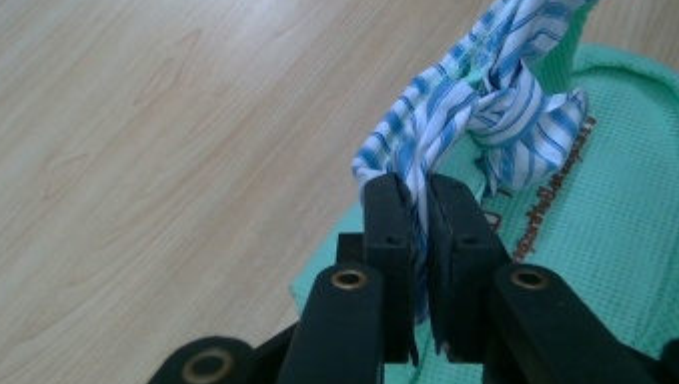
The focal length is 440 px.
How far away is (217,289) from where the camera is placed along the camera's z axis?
0.656 feet

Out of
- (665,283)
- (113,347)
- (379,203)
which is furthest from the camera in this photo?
(113,347)

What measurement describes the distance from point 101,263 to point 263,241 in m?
0.083

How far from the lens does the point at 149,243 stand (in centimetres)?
21.7

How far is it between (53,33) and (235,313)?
23.8cm

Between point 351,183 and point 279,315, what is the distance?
2.67 inches

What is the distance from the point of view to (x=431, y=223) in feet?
0.298

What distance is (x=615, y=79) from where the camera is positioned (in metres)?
0.193

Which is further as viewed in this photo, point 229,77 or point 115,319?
point 229,77

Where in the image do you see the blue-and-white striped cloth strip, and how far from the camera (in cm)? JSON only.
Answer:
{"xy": [481, 105], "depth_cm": 9.7}

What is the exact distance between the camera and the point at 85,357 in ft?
0.658

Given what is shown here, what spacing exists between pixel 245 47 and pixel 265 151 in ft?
0.240

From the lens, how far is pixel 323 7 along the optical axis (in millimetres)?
255

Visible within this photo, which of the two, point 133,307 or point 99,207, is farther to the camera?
point 99,207

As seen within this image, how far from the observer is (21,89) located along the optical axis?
28.0cm

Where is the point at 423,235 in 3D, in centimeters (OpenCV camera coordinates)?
(1.9, 0.9, 9.4)

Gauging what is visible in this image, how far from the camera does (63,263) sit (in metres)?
0.223

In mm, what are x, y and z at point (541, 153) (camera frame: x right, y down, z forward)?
(56, -11, 117)
